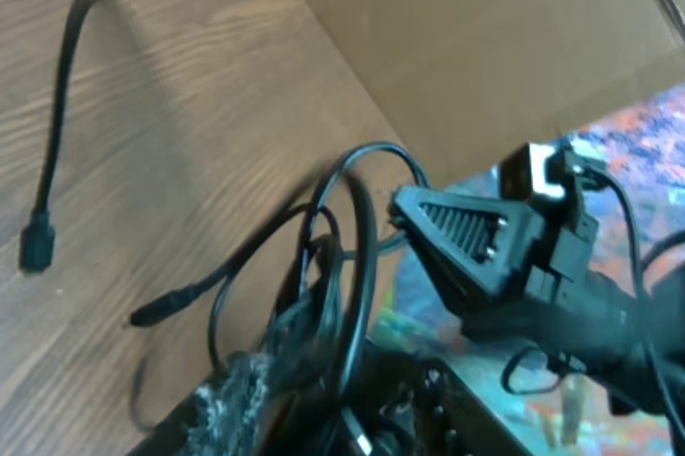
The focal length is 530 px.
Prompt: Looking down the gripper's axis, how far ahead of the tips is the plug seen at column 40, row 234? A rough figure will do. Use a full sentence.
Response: The approach depth from the fingertips to the plug seen at column 40, row 234 is about 285mm.

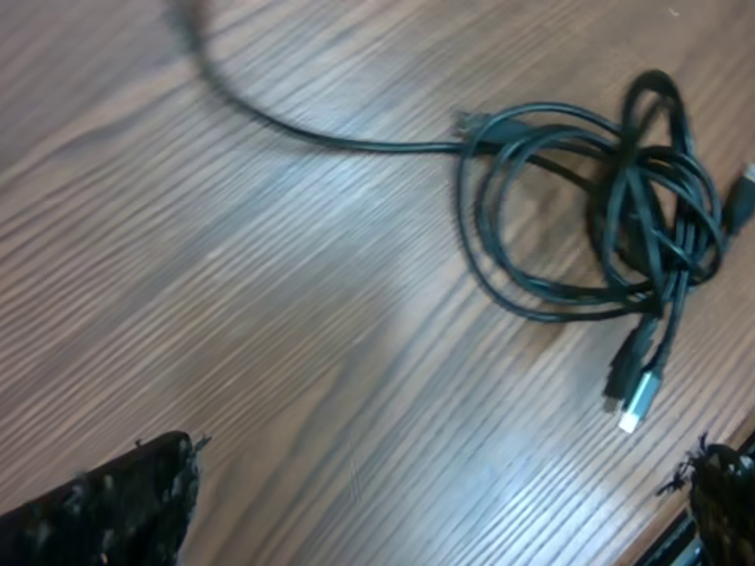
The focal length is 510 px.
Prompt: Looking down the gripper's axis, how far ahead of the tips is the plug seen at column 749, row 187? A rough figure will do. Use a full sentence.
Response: The approach depth from the fingertips to the plug seen at column 749, row 187 is about 223mm.

